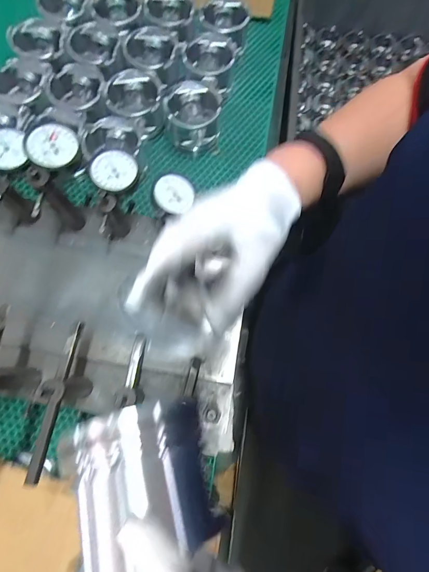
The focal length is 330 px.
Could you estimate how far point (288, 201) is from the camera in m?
0.26

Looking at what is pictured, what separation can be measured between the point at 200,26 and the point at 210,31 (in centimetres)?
2.2

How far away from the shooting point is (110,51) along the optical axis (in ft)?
2.11

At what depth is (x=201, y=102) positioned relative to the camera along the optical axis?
608 millimetres

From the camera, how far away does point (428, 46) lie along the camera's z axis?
5.545 feet

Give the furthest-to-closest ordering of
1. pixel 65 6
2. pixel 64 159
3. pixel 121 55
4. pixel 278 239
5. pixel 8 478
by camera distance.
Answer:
pixel 65 6 > pixel 121 55 > pixel 8 478 > pixel 64 159 > pixel 278 239

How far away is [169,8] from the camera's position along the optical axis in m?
0.68

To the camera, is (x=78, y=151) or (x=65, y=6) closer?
(x=78, y=151)

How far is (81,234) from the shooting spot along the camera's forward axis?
16.73 inches

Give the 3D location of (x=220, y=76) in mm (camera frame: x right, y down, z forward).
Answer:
(13, -428, 676)

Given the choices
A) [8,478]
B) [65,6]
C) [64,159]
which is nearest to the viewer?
[64,159]

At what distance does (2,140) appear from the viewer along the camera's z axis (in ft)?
1.23

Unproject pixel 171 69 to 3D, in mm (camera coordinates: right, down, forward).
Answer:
(-84, -424, 649)

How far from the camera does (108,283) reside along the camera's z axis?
0.41 m

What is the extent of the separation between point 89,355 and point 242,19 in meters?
0.75

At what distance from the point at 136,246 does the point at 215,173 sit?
28.7 centimetres

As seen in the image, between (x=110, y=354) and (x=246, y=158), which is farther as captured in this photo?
(x=246, y=158)

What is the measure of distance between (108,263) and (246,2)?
105.7 centimetres

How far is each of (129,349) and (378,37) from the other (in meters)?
2.32

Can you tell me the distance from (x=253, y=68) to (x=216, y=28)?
0.14 m

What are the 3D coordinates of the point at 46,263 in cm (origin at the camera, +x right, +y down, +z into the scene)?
(-21.3, -2.8, 42.2)

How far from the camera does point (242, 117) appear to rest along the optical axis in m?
0.70

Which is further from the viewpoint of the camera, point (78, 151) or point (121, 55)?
point (121, 55)
